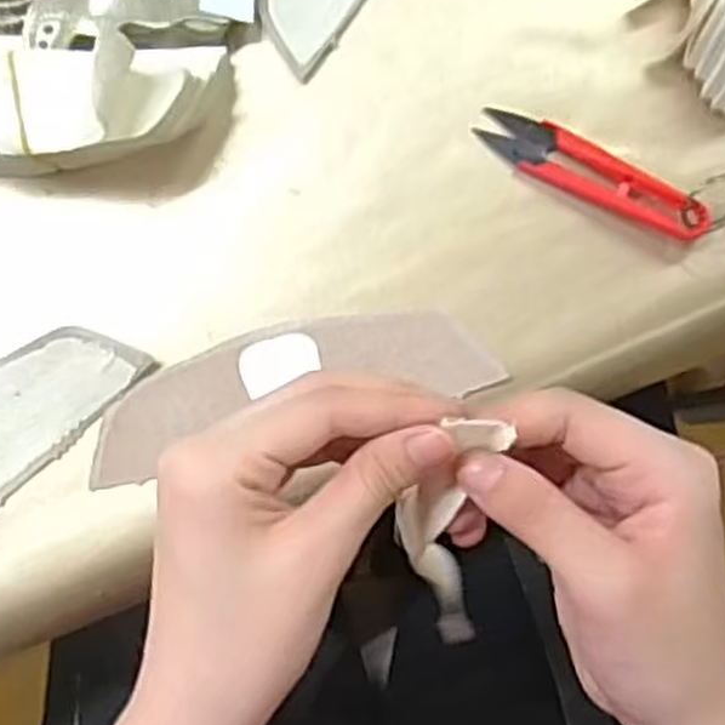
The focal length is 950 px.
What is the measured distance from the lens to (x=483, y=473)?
0.288 metres

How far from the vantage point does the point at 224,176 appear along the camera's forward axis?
41.5 centimetres

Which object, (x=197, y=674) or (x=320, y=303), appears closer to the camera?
(x=197, y=674)

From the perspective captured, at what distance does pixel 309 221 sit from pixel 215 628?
0.675ft

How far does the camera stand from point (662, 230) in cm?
41.8

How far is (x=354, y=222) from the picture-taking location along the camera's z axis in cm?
41.6

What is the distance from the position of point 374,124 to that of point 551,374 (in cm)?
13.4

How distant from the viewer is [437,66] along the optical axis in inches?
16.76

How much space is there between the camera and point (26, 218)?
1.332ft

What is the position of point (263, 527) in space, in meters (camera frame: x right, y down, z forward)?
(-0.029, 0.048, 0.271)

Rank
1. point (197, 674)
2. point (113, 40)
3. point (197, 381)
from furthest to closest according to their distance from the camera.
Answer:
point (197, 381) > point (113, 40) > point (197, 674)

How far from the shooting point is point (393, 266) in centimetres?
41.7

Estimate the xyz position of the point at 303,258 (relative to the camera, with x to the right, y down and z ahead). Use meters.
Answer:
(-0.026, -0.045, 0.414)

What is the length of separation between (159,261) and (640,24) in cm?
23.6

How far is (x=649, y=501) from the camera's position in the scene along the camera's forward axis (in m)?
0.287

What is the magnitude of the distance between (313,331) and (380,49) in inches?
5.09

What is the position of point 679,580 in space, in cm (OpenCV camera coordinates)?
(9.1, 6.3, 27.9)

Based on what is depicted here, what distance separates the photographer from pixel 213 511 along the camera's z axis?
10.35 inches

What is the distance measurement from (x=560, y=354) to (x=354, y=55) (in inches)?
6.29

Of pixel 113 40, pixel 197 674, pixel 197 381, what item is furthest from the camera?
pixel 197 381

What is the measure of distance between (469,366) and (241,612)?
0.595ft

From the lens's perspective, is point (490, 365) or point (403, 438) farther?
point (490, 365)
